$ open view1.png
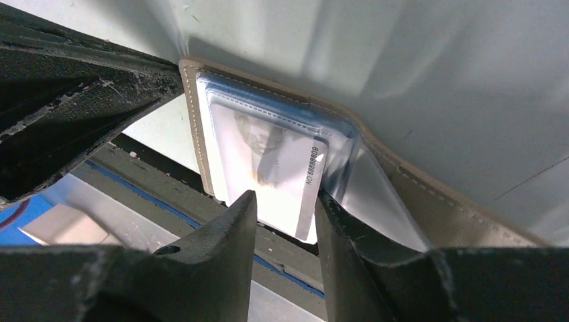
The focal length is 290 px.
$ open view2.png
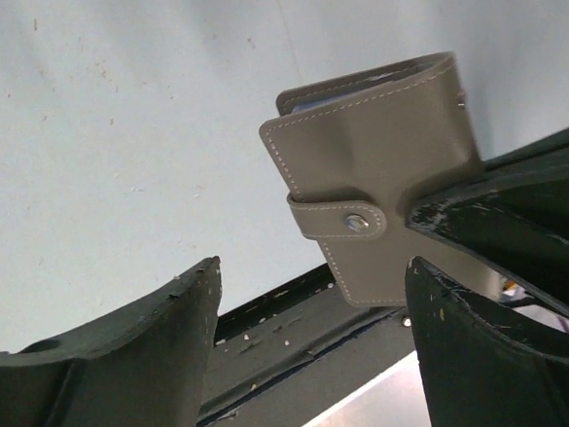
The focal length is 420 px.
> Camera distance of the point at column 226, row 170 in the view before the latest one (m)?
Approx. 0.151m.
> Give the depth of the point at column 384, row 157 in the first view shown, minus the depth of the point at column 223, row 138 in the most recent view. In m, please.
-0.190m.
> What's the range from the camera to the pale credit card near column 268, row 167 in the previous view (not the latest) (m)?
Approx. 0.135m.
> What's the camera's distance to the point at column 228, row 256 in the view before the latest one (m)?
Approx. 0.080m.
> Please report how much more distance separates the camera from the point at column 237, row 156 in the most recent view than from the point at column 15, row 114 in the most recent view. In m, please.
Approx. 0.060m.
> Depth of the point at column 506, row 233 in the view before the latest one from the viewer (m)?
Approx. 0.111m.
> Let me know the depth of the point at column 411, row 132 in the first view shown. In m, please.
Approx. 0.103m.
